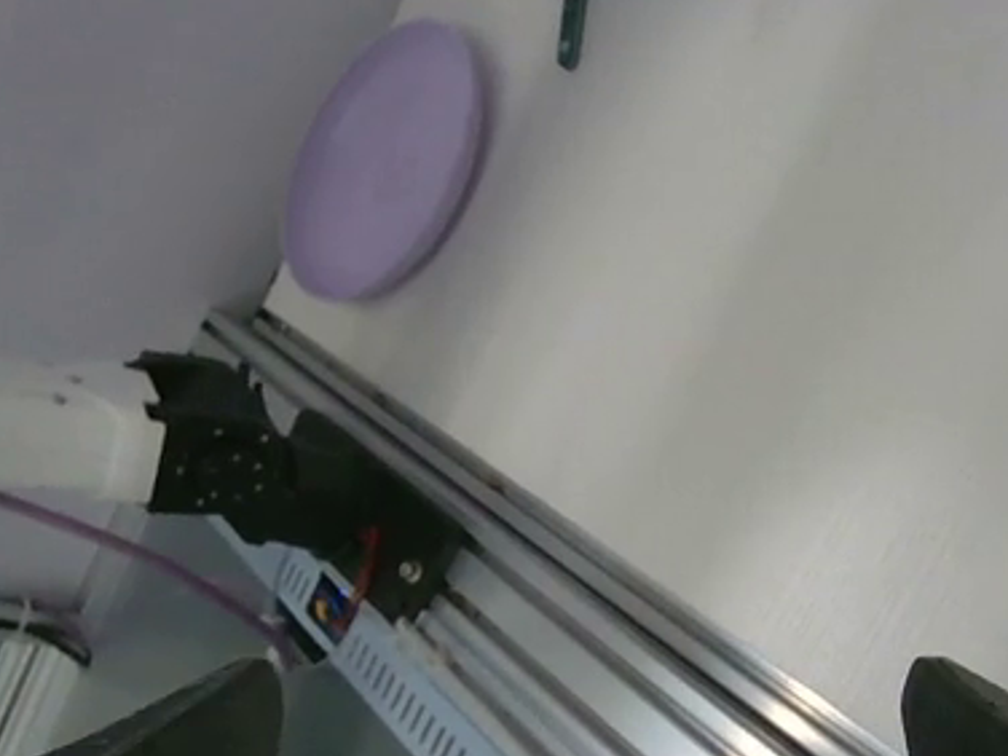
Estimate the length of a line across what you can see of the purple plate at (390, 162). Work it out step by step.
True span ~ 20.1 cm
Edges: (321, 299), (457, 28)
Span in pixels = sqrt((457 - 321)**2 + (299 - 28)**2) = 303 px
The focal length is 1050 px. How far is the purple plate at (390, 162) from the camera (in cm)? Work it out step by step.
Distance from the camera = focal length * true span / span in pixels = 1050 * 20.1 / 303 = 69.7 cm
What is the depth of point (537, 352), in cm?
58.5
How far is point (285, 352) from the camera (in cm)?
76.1
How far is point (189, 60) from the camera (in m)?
0.77
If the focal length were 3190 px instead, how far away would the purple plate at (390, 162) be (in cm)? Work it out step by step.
Distance from the camera = focal length * true span / span in pixels = 3190 * 20.1 / 303 = 211.6 cm
